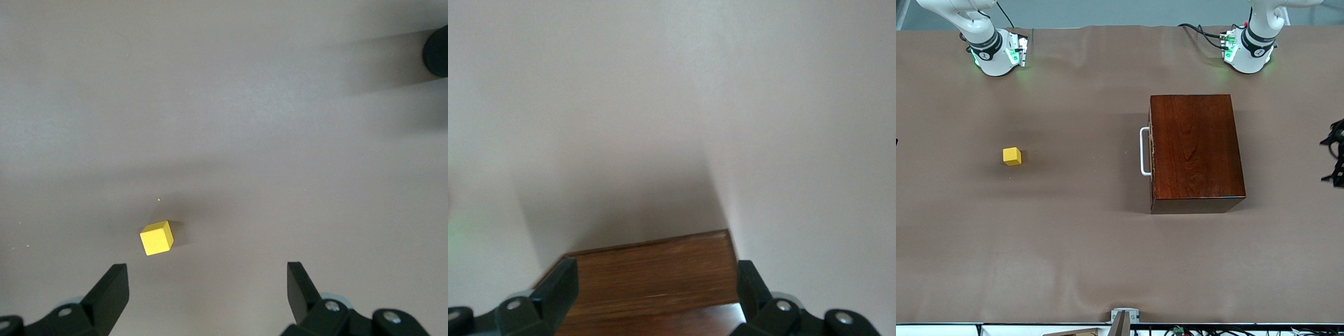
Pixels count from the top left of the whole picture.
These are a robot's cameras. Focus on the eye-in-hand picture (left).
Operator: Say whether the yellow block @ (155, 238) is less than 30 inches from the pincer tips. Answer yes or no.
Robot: Yes
